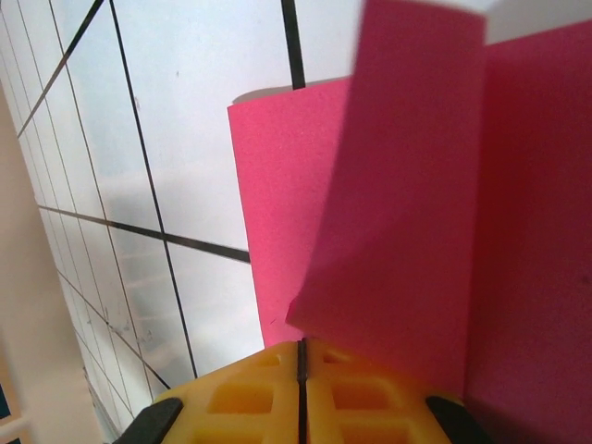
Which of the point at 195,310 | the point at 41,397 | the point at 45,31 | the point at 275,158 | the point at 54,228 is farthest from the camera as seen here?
the point at 41,397

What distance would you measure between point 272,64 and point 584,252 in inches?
2.63

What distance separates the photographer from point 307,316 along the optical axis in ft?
0.296

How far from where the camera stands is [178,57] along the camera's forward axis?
0.111 meters

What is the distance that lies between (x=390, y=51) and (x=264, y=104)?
34 millimetres

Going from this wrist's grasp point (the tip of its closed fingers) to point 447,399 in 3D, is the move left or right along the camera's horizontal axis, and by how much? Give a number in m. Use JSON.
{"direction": "right", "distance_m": 0.024}

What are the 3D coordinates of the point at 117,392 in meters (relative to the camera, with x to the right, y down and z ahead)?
(-0.195, 0.182, 0.396)

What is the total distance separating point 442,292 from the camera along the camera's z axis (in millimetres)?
61

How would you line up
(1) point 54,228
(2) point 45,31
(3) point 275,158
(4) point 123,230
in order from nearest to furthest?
(3) point 275,158 → (4) point 123,230 → (2) point 45,31 → (1) point 54,228

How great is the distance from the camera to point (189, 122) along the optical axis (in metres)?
0.116

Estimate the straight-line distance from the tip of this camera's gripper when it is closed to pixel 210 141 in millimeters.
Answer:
68

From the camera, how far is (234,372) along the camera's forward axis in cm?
7.3

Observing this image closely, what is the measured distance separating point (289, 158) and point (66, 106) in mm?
233

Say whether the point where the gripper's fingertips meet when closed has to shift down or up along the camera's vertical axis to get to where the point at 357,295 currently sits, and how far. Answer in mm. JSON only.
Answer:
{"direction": "up", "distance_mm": 20}

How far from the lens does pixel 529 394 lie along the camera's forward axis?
0.055m

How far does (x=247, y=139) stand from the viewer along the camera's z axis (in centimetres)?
9.1

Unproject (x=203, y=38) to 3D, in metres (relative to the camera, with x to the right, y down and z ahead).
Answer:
(-0.025, -0.051, 0.098)

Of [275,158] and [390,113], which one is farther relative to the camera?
[275,158]

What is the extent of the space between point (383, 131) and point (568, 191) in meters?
0.028

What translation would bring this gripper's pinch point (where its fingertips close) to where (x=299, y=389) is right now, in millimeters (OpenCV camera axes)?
(-1, -3, -24)

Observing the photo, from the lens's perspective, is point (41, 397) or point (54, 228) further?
point (41, 397)

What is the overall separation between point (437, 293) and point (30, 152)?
54.6 centimetres

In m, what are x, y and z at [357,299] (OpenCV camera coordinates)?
(0.013, 0.015, 0.076)

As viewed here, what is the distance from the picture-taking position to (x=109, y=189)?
0.688 feet

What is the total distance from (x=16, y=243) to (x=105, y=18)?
1.805 feet

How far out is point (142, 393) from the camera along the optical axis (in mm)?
288
